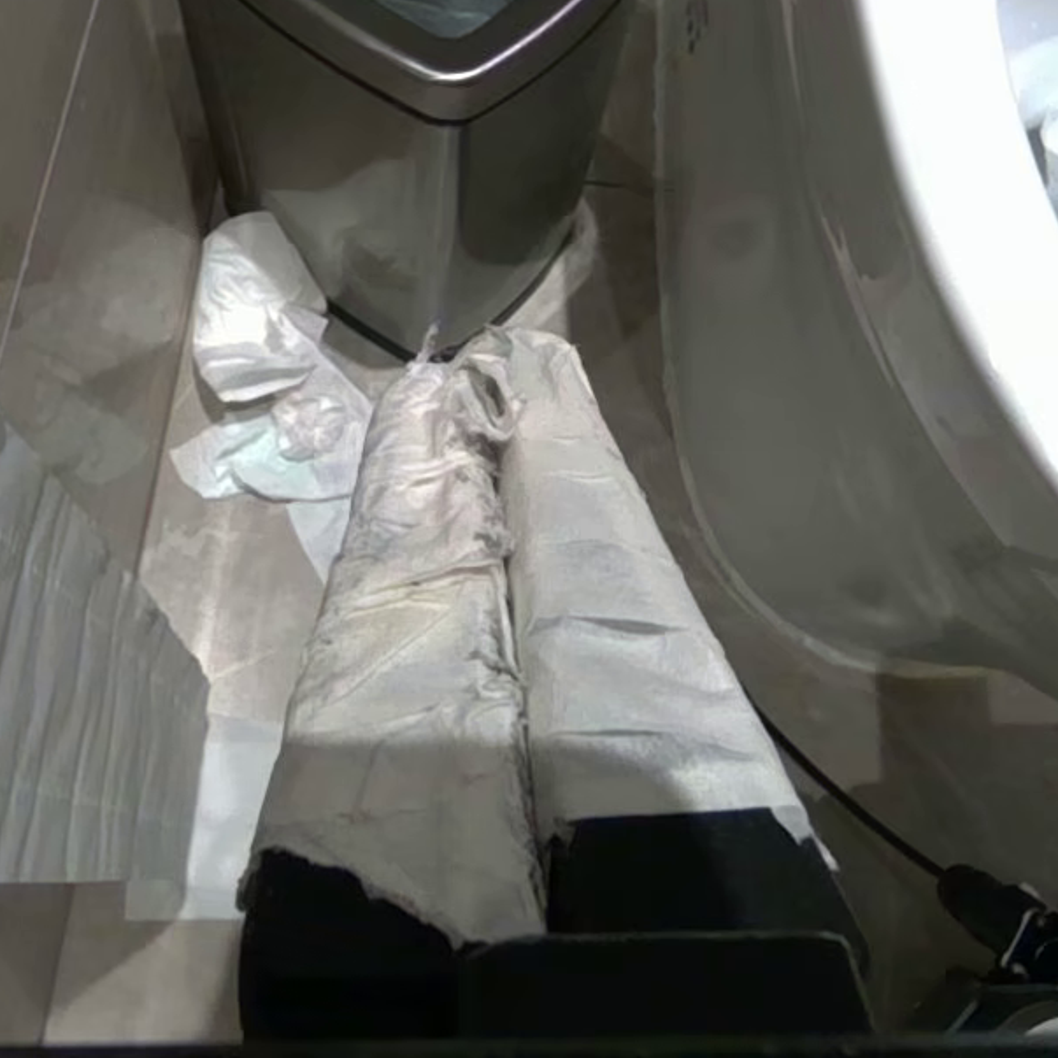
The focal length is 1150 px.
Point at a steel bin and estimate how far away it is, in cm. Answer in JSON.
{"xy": [404, 57], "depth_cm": 50.2}
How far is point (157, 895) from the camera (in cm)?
61.3
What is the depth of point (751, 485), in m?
0.662
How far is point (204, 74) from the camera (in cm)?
62.4
